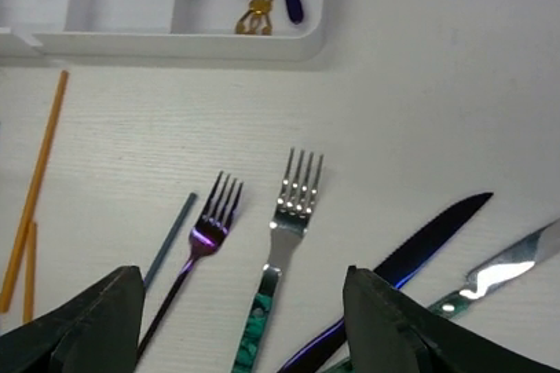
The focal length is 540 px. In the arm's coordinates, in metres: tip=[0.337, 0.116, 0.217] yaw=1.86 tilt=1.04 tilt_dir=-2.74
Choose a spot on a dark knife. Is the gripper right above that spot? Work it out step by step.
Dark knife: at (418, 249)
Spot straight below the gripper: (305, 289)
Offset right in the image ≈ 0.073 m
Offset up in the image ≈ 0.024 m
Image right, in the arm's axes = (cos(yaw), sin(yaw)) = (cos(1.86), sin(1.86)) = (-0.285, 0.958)
Image up, in the arm's axes = (-sin(yaw), cos(yaw)) = (-0.958, -0.285)
Move = offset right × image right + offset up × image up = 0.073 × (-0.285, 0.958) + 0.024 × (-0.958, -0.285) = (-0.044, 0.063) m
Goal = tip + move = (0.337, 0.116) + (-0.044, 0.063) = (0.293, 0.179) m
Length of the move = √((-0.044)² + 0.063²) = 0.077 m
Lined up (within 0.02 m)? 0.077 ≥ 0.02, so no
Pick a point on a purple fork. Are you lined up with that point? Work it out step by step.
Purple fork: at (204, 240)
Spot straight below the gripper: (305, 289)
Offset right in the image ≈ -0.068 m
Offset up in the image ≈ 0.034 m
Image right, in the arm's axes = (cos(yaw), sin(yaw)) = (cos(1.86), sin(1.86)) = (-0.285, 0.958)
Image up, in the arm's axes = (-sin(yaw), cos(yaw)) = (-0.958, -0.285)
Move = offset right × image right + offset up × image up = -0.068 × (-0.285, 0.958) + 0.034 × (-0.958, -0.285) = (-0.013, -0.075) m
Goal = tip + move = (0.337, 0.116) + (-0.013, -0.075) = (0.324, 0.041) m
Length of the move = √((-0.013)² + (-0.075)²) = 0.076 m
Lined up (within 0.02 m)? 0.076 ≥ 0.02, so no
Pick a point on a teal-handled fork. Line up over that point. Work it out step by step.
Teal-handled fork: at (266, 315)
Spot straight below the gripper: (305, 289)
Offset right in the image ≈ -0.025 m
Offset up in the image ≈ -0.018 m
Image right, in the arm's axes = (cos(yaw), sin(yaw)) = (cos(1.86), sin(1.86)) = (-0.285, 0.958)
Image up, in the arm's axes = (-sin(yaw), cos(yaw)) = (-0.958, -0.285)
Move = offset right × image right + offset up × image up = -0.025 × (-0.285, 0.958) + (-0.018) × (-0.958, -0.285) = (0.024, -0.019) m
Goal = tip + move = (0.337, 0.116) + (0.024, -0.019) = (0.361, 0.097) m
Length of the move = √(0.024² + (-0.019)²) = 0.031 m
Lined up before moving (within 0.02 m)? 0.031 ≥ 0.02, so no
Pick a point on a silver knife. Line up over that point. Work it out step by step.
Silver knife: at (520, 260)
Spot straight below the gripper: (305, 289)
Offset right in the image ≈ 0.133 m
Offset up in the image ≈ 0.016 m
Image right, in the arm's axes = (cos(yaw), sin(yaw)) = (cos(1.86), sin(1.86)) = (-0.285, 0.958)
Image up, in the arm's axes = (-sin(yaw), cos(yaw)) = (-0.958, -0.285)
Move = offset right × image right + offset up × image up = 0.133 × (-0.285, 0.958) + 0.016 × (-0.958, -0.285) = (-0.053, 0.123) m
Goal = tip + move = (0.337, 0.116) + (-0.053, 0.123) = (0.284, 0.239) m
Length of the move = √((-0.053)² + 0.123²) = 0.134 m
Lined up before moving (within 0.02 m)? 0.134 ≥ 0.02, so no
